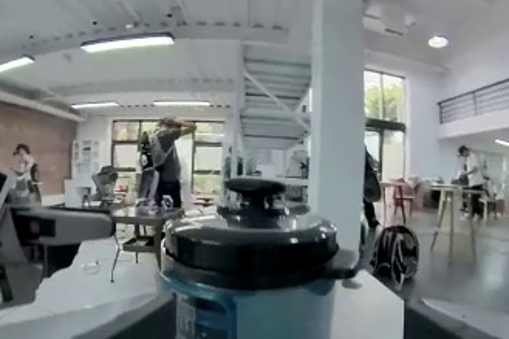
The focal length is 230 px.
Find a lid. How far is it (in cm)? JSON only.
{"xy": [256, 245], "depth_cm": 22.3}
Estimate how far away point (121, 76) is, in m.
3.740
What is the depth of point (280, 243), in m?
0.232
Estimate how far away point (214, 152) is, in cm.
524.8
